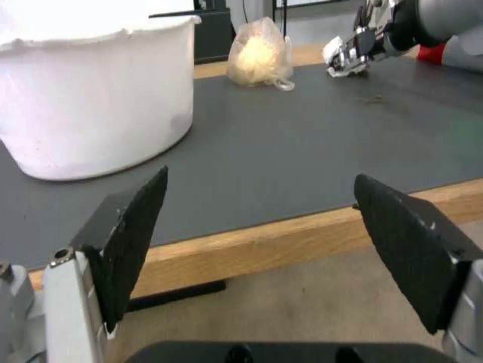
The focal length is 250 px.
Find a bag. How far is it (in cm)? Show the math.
Pixel: (260, 54)
Endpoints: (231, 48), (291, 55)
Apparent size = √((291 − 231)² + (55 − 48)²) = 60 px
Real size ≈ 10.2 cm
Distance from the camera = focal length × real size / apparent size = 250 × 10.2 / 60 = 42.5 cm
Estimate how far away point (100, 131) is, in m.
0.199
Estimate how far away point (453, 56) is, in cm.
41.6
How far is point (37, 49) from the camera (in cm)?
16.1
